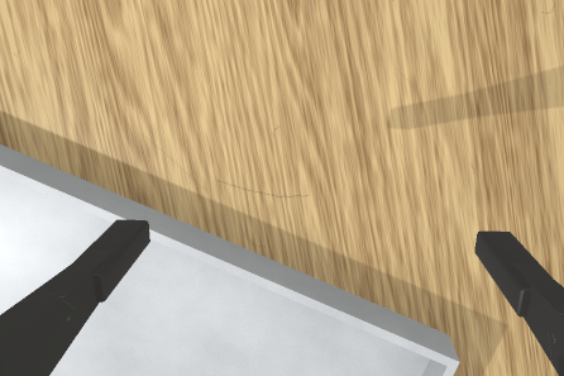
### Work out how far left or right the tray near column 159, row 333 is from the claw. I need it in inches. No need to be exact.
Left: 3 inches.

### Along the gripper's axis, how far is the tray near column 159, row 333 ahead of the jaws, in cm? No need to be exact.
7 centimeters.

